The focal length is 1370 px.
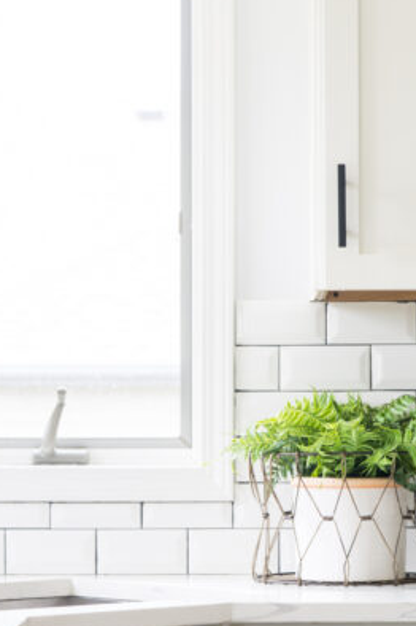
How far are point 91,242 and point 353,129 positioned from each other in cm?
73

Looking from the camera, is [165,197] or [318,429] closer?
[318,429]

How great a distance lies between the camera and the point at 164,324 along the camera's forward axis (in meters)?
3.06

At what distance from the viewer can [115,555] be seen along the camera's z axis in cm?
289

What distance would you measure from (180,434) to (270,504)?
0.28 m

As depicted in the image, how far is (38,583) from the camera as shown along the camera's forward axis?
2.61 metres

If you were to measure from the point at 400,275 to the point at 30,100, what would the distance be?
1004 millimetres

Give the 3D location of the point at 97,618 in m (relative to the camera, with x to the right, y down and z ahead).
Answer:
(-0.18, 0.50, 2.21)

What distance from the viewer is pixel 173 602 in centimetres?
233

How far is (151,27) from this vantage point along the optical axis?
3.14 metres

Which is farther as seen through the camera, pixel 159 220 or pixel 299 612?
pixel 159 220

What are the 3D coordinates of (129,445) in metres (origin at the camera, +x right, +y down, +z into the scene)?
(-0.17, 0.29, 3.03)

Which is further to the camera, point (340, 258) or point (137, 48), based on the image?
point (137, 48)

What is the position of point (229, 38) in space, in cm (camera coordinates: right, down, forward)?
(5, -58, 300)

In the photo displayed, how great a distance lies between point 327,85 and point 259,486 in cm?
86

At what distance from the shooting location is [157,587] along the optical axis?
2568mm

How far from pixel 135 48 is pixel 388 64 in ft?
2.32

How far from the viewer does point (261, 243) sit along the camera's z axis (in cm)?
299

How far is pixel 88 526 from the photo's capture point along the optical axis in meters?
2.89

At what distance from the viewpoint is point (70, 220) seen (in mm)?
3089

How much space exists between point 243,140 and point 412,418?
75 centimetres
